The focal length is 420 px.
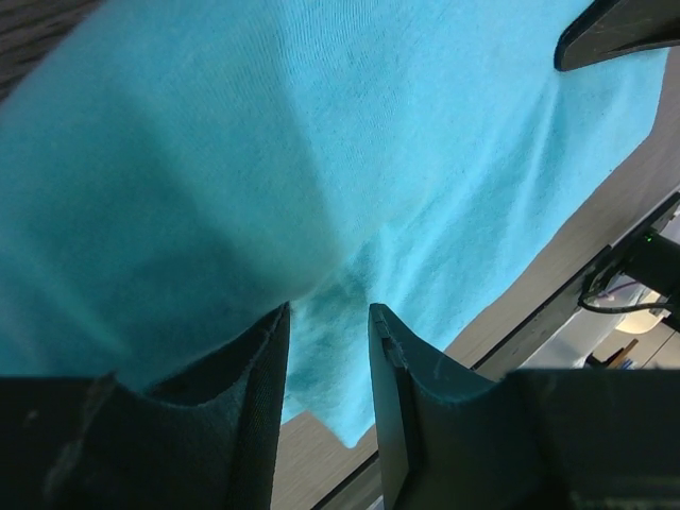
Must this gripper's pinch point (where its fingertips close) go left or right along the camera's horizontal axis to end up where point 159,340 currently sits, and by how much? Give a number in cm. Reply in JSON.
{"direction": "left", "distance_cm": 5.1}

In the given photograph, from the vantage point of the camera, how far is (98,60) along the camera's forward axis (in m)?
0.082

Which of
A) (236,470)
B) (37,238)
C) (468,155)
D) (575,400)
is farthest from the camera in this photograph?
(468,155)

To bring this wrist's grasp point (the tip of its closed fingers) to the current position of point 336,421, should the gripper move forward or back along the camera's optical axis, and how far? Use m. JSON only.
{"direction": "forward", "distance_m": 0.047}

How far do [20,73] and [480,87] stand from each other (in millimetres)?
128

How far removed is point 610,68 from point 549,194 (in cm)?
5.7

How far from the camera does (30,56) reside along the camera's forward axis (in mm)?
78

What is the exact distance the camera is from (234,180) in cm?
11.1

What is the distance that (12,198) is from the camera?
3.43 inches

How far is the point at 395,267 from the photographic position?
0.169m

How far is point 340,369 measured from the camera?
17.8cm

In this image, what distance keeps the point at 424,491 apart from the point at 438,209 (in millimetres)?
116

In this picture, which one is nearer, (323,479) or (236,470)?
(236,470)

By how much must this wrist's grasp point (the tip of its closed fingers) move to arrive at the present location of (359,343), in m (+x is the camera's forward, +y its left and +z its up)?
(0.031, -0.011, -0.019)

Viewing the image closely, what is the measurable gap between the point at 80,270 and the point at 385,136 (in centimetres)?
9.1

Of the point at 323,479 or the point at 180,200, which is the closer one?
the point at 180,200

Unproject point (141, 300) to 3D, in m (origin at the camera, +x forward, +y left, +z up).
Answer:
(0.115, 0.055, -0.012)

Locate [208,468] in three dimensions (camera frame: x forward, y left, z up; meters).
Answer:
(0.058, 0.018, -0.029)

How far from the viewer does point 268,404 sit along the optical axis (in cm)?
9.4

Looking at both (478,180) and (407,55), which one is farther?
(478,180)

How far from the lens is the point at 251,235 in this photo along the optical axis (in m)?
0.122

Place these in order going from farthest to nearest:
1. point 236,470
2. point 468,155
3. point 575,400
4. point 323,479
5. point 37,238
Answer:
point 323,479 → point 468,155 → point 37,238 → point 236,470 → point 575,400

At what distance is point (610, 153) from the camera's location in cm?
20.5

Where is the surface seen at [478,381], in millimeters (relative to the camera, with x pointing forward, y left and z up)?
(76, -25, -23)

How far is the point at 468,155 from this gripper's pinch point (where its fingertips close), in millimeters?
77
